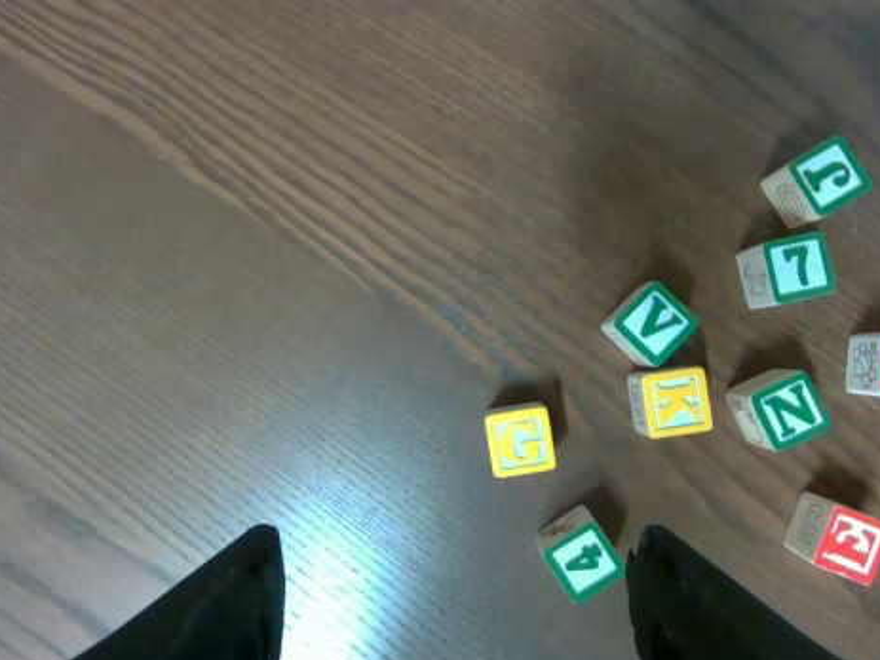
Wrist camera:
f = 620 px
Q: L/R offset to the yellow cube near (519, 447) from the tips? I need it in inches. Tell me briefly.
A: For the yellow cube near (519, 447): 1.3 inches right.
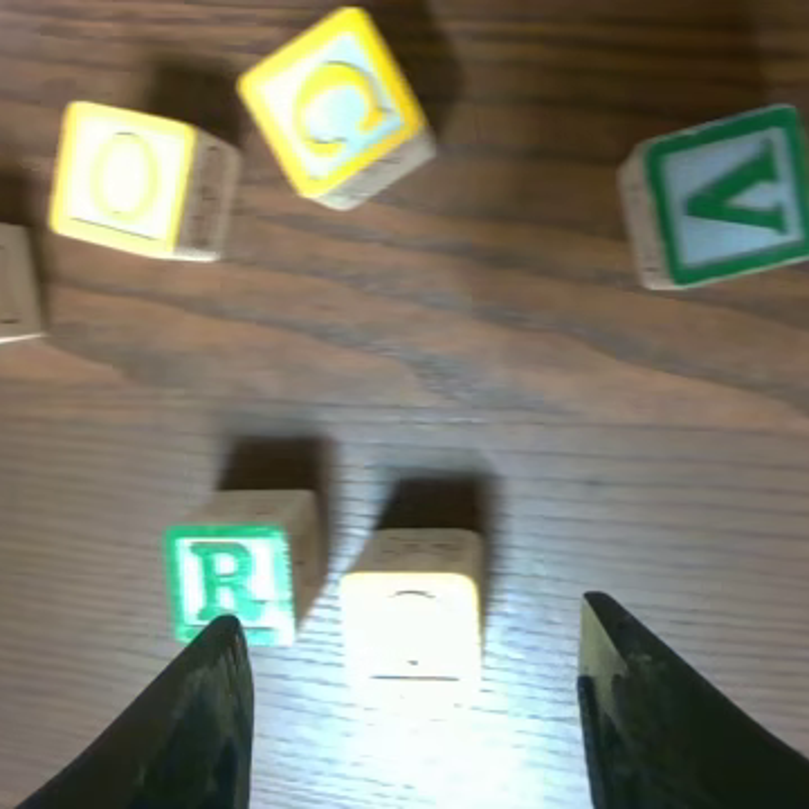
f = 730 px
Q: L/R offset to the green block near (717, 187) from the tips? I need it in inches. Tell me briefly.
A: For the green block near (717, 187): 2.5 inches right.
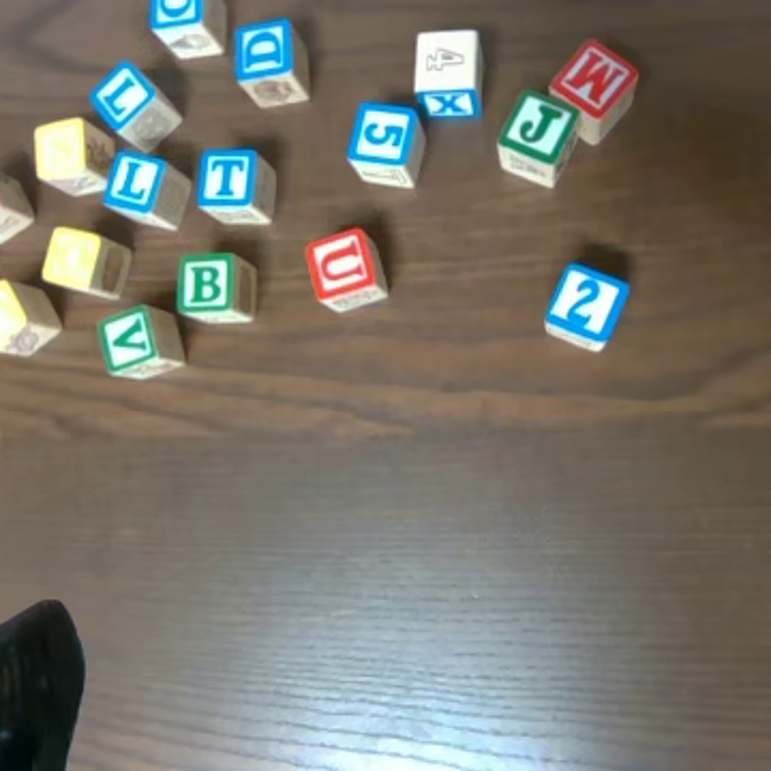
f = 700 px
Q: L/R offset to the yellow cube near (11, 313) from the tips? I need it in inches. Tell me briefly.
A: For the yellow cube near (11, 313): 8.5 inches left.
